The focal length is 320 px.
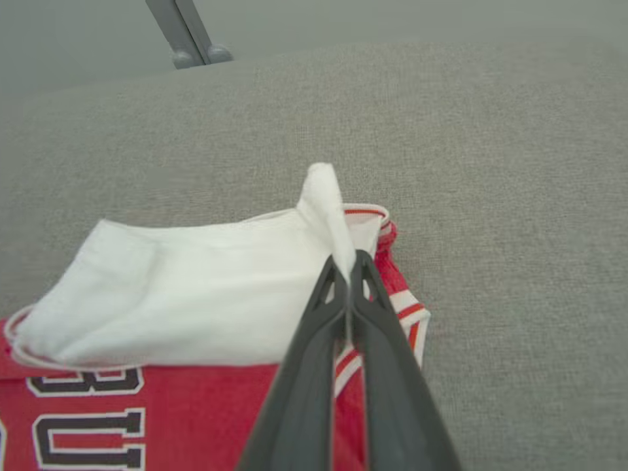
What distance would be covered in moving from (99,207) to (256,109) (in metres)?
0.13

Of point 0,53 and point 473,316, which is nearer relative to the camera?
point 473,316

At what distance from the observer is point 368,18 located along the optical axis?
52.5 cm

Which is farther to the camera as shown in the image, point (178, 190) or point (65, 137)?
point (65, 137)

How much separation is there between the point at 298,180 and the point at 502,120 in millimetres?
153

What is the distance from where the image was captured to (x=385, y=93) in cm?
25.0

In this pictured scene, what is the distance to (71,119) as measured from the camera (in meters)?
0.29

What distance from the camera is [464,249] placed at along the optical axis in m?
0.18

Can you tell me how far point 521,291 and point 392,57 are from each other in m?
0.22

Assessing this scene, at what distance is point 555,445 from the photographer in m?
0.13

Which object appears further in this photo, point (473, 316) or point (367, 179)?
point (367, 179)

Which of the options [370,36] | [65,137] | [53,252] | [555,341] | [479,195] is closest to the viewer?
[555,341]

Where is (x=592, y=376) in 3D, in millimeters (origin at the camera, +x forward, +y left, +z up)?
(139, -130, -66)

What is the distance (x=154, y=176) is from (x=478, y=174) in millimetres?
220

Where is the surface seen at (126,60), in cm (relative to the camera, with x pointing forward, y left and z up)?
(61.5, 35.2, 32.9)

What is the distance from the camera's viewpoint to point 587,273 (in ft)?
0.53

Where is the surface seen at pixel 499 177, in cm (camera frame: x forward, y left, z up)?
(19.6, -11.8, 3.7)

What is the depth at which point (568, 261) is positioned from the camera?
0.17m

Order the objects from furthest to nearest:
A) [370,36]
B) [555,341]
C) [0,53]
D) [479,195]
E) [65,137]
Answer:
[0,53] > [370,36] > [65,137] > [479,195] > [555,341]

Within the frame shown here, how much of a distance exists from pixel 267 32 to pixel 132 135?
0.41 metres

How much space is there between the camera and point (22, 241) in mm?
221

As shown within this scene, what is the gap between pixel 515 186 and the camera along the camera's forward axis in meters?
0.19

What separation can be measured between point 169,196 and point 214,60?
0.49m
